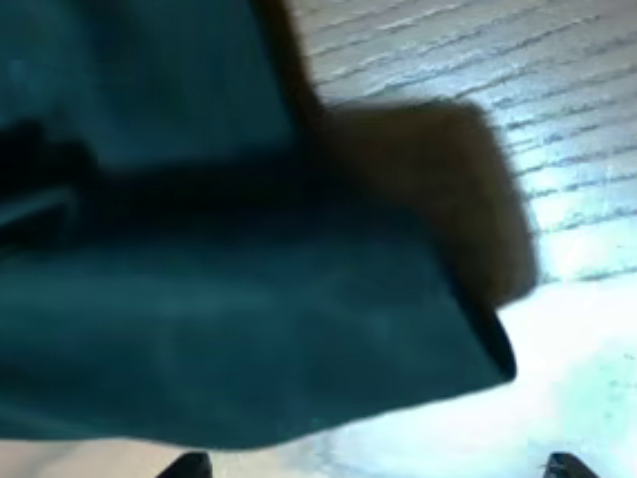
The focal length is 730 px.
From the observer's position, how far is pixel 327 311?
173 millimetres

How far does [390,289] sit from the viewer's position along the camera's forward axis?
165 mm

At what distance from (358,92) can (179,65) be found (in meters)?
0.044

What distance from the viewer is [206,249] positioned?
0.178m

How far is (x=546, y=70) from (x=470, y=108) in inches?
0.71

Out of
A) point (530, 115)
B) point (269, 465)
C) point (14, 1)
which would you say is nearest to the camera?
point (530, 115)

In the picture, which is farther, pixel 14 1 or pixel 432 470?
pixel 432 470

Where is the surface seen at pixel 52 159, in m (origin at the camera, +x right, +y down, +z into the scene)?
(-0.069, -0.021, 0.196)

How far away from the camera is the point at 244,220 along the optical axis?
17.7 cm

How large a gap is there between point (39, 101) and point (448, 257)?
110 mm

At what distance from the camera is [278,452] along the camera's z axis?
0.231 m

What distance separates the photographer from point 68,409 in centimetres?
22.0

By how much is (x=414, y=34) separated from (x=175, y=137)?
0.218ft

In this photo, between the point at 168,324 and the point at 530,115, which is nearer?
the point at 530,115

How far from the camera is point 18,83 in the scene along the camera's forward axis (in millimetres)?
189

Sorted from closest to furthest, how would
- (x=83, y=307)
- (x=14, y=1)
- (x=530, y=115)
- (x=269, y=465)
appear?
(x=530, y=115) → (x=14, y=1) → (x=83, y=307) → (x=269, y=465)

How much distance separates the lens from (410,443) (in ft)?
0.684

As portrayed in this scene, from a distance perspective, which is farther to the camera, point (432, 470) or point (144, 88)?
point (432, 470)

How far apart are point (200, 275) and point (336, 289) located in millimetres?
35

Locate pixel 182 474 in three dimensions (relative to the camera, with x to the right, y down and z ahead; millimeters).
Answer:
(-16, 27, 85)

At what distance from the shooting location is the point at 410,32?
0.497ft

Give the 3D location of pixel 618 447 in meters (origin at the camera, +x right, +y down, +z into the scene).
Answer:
(0.078, 0.055, 0.183)

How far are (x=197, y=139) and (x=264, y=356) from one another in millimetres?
57
